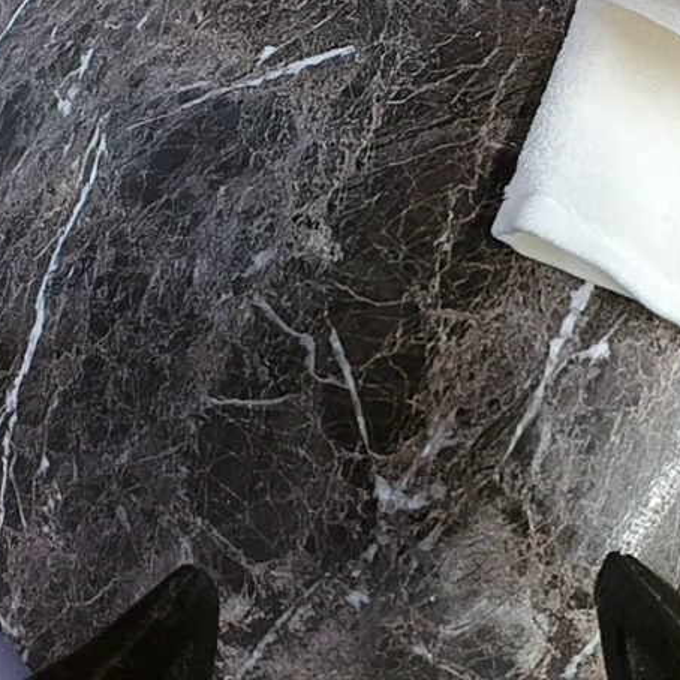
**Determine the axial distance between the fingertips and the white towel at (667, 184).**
Around 10.3 cm to go.

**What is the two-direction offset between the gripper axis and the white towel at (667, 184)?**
Go 9.2 cm to the right and 6.6 cm up.

